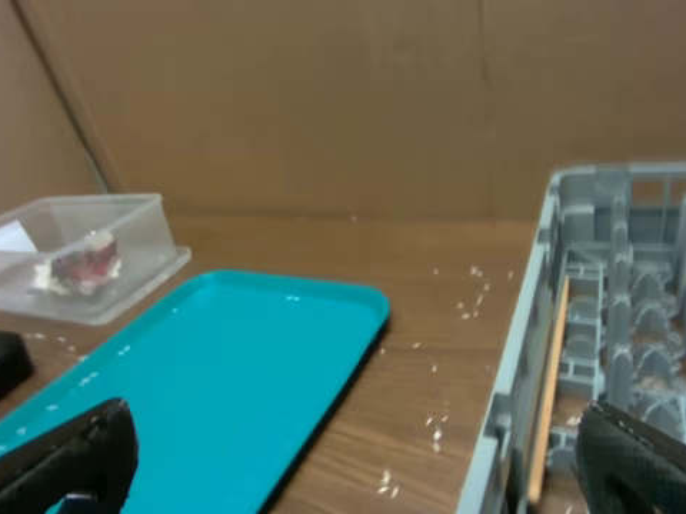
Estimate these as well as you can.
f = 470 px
(1) Estimate the straight-line distance from the gripper tips to the thin wooden stick. Report lengths in cm. No need to be exact.
Solution: That's about 24 cm.
